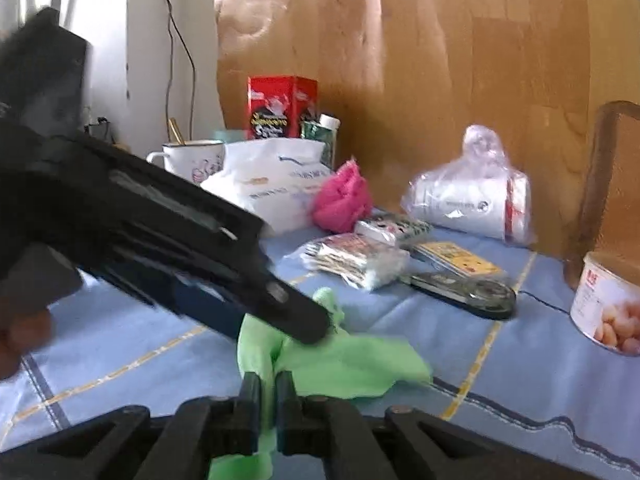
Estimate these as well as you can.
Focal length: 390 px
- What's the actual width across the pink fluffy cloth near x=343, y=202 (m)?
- 0.069 meters.
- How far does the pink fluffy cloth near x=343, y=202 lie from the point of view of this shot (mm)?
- 374 millimeters.
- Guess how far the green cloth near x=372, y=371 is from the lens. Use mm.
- 181 millimeters.
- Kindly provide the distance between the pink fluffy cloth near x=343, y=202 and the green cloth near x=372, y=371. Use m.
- 0.231 meters.
